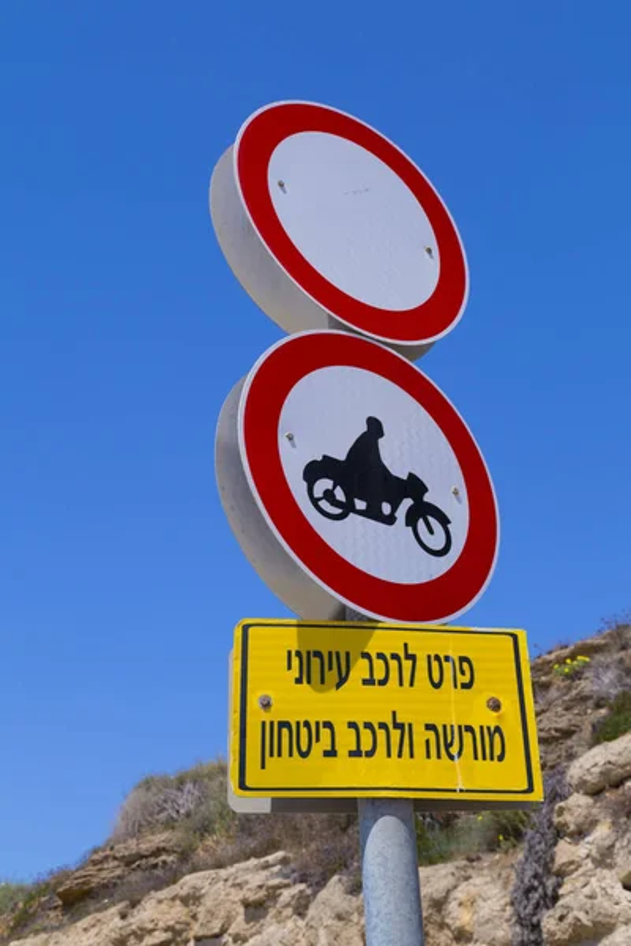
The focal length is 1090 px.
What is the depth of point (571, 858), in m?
7.520
